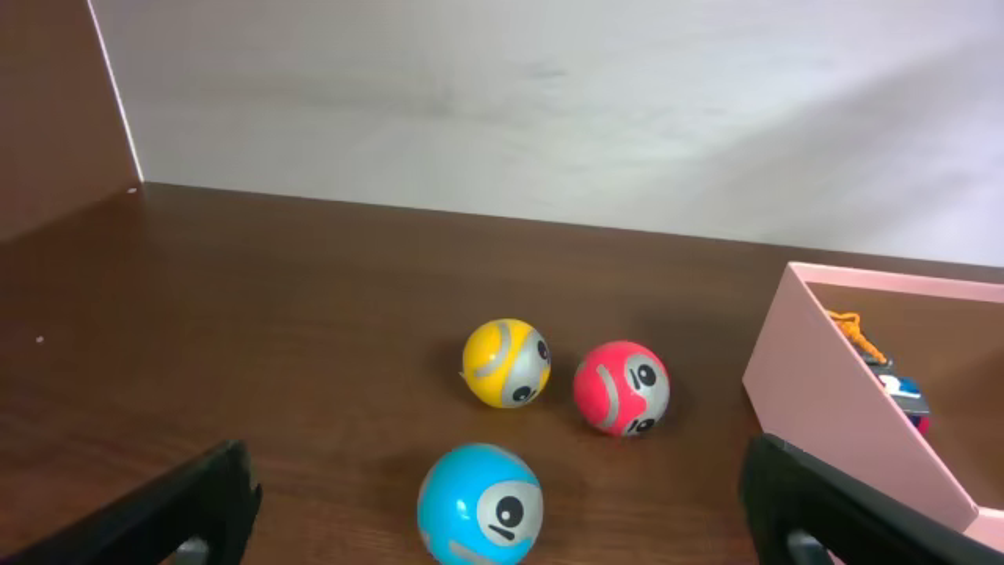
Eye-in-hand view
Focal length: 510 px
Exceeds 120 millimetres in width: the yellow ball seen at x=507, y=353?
no
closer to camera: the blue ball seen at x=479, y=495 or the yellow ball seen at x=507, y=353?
the blue ball
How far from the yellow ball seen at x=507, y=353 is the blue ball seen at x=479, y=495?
4.4 inches
